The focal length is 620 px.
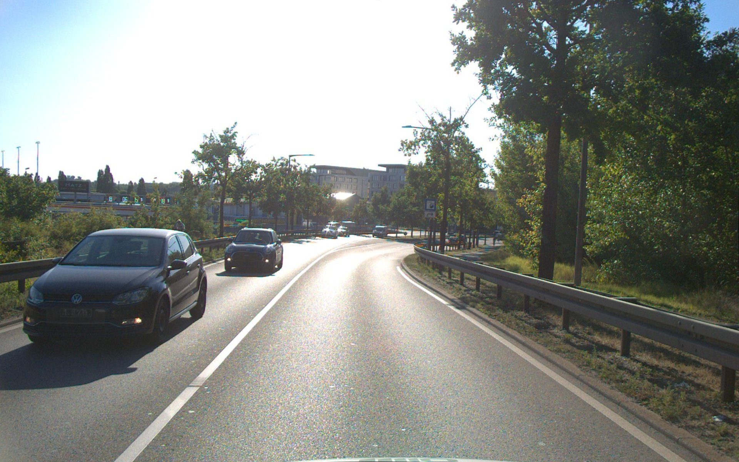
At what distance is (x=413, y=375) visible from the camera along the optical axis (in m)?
6.60

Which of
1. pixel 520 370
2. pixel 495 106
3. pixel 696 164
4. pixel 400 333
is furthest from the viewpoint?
pixel 696 164

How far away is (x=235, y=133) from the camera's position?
3619 centimetres

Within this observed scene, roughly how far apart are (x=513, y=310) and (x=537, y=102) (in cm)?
366

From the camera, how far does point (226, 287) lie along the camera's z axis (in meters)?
15.5

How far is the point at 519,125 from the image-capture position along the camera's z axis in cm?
1300

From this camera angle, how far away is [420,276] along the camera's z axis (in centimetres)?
2003

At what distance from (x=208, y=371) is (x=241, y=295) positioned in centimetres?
754

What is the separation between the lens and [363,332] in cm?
933

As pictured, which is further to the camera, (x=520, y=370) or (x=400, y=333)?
(x=400, y=333)

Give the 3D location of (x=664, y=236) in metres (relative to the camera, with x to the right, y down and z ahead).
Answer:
(8.32, 0.26, 17.92)

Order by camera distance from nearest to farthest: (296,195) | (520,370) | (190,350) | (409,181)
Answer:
(520,370), (190,350), (409,181), (296,195)

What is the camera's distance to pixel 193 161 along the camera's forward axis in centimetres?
3533

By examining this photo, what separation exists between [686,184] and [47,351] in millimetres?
15766

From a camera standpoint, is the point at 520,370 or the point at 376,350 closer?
the point at 520,370

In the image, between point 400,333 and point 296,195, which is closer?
point 400,333

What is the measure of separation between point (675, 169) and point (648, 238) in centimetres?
248

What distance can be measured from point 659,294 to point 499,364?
35.5 feet

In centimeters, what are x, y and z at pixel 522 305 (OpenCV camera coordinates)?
(286, 145, 1207)

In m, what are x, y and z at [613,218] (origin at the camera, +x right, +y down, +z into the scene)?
(7.59, -0.27, 19.82)

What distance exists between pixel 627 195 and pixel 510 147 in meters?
15.7

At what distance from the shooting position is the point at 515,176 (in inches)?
1328

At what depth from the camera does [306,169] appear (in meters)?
73.7
